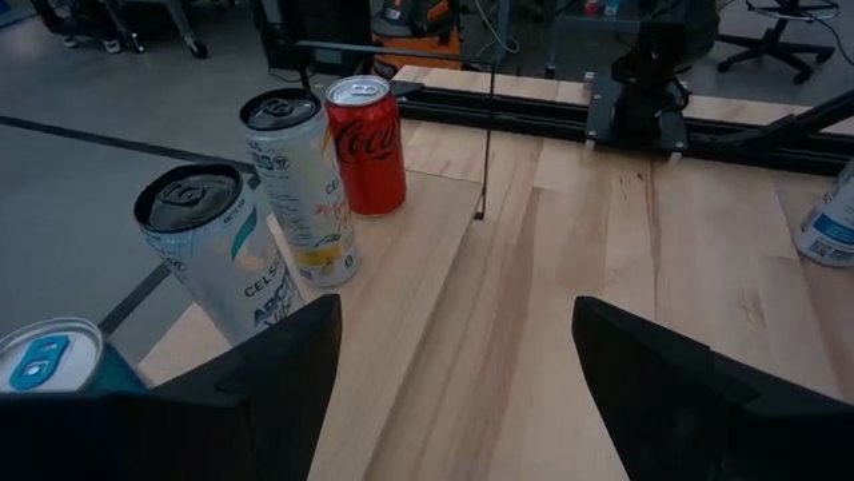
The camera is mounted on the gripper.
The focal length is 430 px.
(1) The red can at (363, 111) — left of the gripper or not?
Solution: yes
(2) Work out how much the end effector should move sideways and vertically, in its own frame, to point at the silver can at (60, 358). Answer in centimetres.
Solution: left: 16.6 cm, then down: 5.1 cm
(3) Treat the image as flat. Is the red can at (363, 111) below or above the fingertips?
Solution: above
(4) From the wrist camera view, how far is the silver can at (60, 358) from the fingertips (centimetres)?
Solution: 18.2 cm
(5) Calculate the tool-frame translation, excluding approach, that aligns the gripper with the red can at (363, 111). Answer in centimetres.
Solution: left: 6.6 cm, then up: 3.7 cm
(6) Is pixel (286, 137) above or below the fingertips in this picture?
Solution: above
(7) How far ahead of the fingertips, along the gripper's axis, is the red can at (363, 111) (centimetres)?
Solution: 27.4 cm
